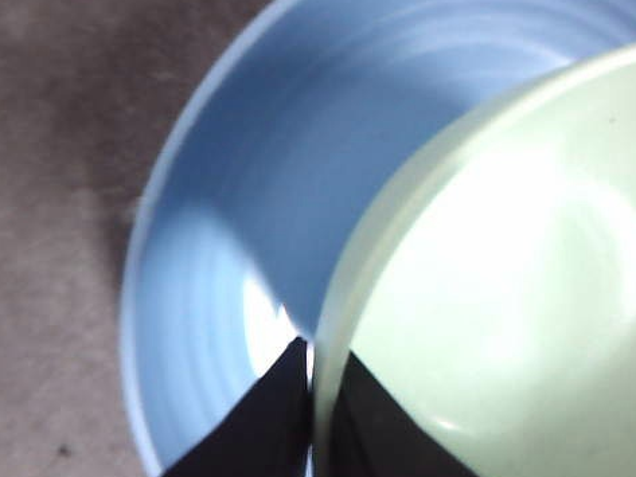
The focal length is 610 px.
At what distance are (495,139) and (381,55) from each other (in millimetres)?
73

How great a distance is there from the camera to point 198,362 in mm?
162

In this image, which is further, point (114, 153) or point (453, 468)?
point (114, 153)

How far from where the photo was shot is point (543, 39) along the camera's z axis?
168 mm

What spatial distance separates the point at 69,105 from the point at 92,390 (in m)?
0.08

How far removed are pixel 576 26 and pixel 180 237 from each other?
0.12 m

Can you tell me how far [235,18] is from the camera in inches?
6.04

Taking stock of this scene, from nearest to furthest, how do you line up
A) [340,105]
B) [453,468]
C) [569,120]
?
[453,468], [569,120], [340,105]

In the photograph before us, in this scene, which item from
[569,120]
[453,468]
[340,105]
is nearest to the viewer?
[453,468]

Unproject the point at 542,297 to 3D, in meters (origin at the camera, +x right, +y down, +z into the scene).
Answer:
(0.063, 0.016, 0.172)

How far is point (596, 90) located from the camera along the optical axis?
0.421 feet

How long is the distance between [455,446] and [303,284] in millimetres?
58

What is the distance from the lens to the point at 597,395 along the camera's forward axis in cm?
17.3

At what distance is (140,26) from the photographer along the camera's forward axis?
149 millimetres

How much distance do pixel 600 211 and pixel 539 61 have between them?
4.5 cm

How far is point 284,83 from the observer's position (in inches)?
5.91

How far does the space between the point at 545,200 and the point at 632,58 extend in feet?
0.22

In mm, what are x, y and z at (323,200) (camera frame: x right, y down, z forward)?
(1, -10, 167)

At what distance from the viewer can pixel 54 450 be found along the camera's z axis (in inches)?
6.72

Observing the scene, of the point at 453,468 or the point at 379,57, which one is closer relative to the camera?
the point at 453,468

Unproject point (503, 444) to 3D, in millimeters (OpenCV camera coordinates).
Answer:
(50, 56, 169)

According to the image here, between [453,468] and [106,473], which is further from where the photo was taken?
[106,473]

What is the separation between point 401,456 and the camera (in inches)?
3.14
